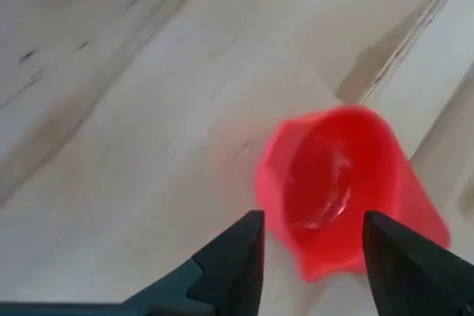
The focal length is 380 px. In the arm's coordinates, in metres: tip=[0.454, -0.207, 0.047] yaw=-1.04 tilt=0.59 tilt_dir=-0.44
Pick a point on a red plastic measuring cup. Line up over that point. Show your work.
Red plastic measuring cup: pixel (335, 173)
Spot straight below the gripper: (284, 218)
Gap right in the picture ≈ 0.035 m
Gap up in the picture ≈ 0.014 m
Picture right, in the arm's axes = (cos(yaw), sin(yaw)) = (cos(-1.04), sin(-1.04)) = (0.506, -0.862)
Picture up, in the arm's axes = (-sin(yaw), cos(yaw)) = (0.862, 0.506)
Move = gap right × picture right + gap up × picture up = 0.035 × (0.506, -0.862) + 0.014 × (0.862, 0.506) = (0.030, -0.023) m
Goal = tip + move = (0.454, -0.207) + (0.030, -0.023) = (0.484, -0.230) m
Distance to move = √(0.030² + (-0.023)²) = 0.038 m
Lined up already (within 0.02 m)? 0.038 ≥ 0.02, so no
